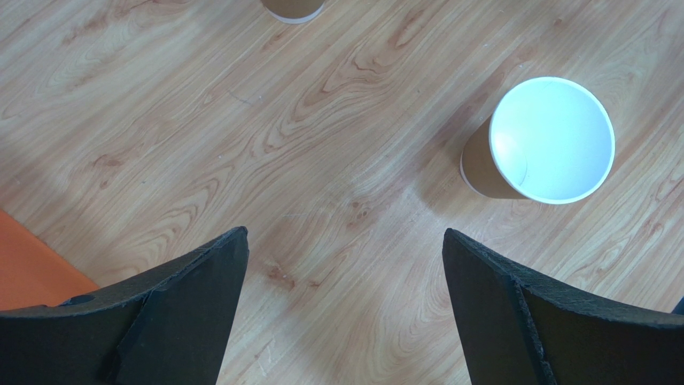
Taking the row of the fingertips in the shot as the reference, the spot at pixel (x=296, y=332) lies below it.
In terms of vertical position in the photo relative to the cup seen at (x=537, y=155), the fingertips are further down.
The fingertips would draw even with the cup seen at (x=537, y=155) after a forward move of 14.4 centimetres.
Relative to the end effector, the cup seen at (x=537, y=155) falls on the right.
